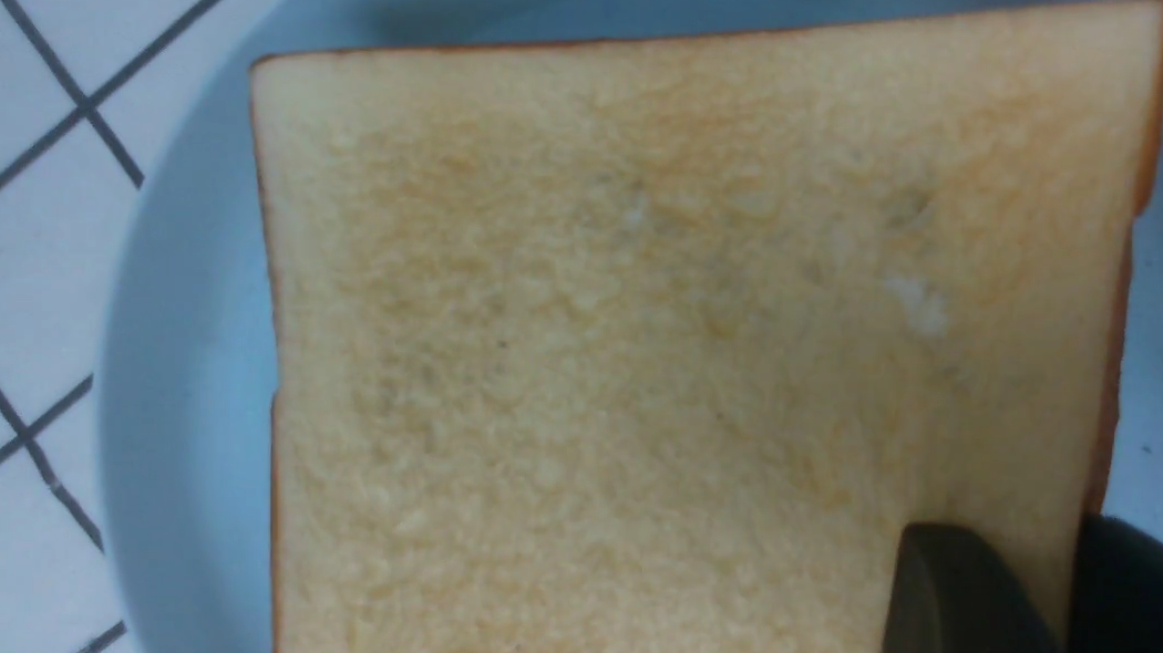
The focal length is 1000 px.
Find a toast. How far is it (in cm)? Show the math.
Location: (703, 278)
Edge pixels: (278, 392), (1118, 362)
Span in the image = sqrt((1118 - 278)**2 + (392 - 362)**2) = 841 px
Actual span ~ 10.2 cm
Distance from the camera = focal length * actual span / span in the image = 1000 * 10.2 / 841 = 12.1 cm
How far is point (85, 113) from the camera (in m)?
0.192
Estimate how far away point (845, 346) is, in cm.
11.9
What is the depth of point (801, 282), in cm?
11.9
